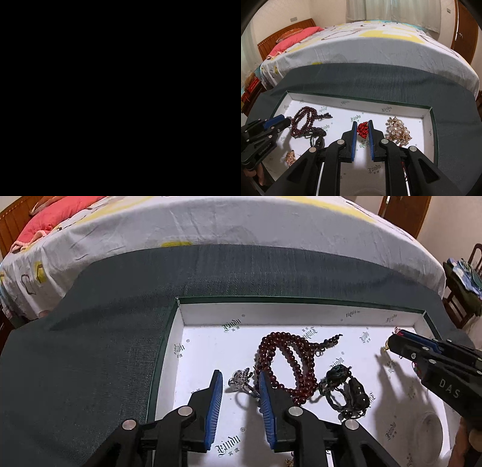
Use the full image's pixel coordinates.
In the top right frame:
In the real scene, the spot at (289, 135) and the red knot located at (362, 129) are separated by 16.3 centimetres, point to point.
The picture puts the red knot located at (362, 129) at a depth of 12.0 centimetres.
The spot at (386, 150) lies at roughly 6.6 centimetres from the camera.
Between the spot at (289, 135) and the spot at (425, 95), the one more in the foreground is the spot at (289, 135).
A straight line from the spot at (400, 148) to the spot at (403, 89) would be 17.5 centimetres long.
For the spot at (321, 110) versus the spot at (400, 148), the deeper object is the spot at (321, 110).
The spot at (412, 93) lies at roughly 20.1 centimetres from the camera.
